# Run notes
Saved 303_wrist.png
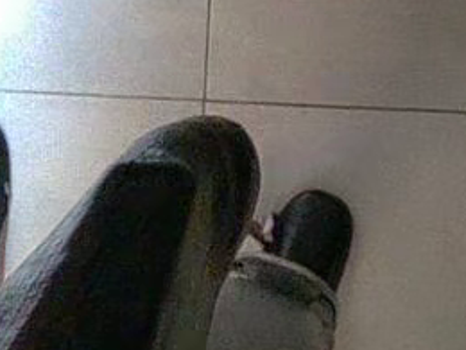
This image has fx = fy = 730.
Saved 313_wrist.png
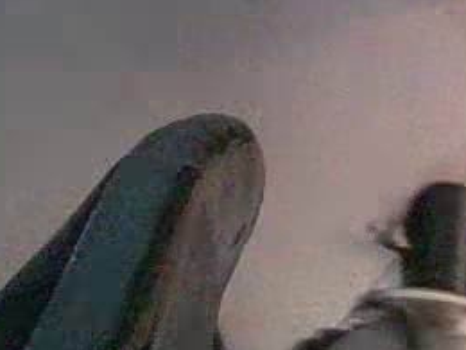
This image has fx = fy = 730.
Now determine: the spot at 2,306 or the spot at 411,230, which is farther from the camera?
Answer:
the spot at 411,230
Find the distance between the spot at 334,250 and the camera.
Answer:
62.6 centimetres
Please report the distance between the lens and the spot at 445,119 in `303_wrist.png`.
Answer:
63.1 centimetres
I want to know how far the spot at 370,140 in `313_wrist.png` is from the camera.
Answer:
60.6 centimetres
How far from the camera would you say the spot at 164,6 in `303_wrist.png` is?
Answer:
67.0 centimetres
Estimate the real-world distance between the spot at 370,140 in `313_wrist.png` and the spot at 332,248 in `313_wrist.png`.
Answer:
9.8 centimetres
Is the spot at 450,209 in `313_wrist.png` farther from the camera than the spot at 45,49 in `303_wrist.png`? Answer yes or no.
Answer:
no
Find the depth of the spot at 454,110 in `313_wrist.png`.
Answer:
57.8 centimetres
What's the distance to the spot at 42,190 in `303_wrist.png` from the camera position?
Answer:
69.9 centimetres
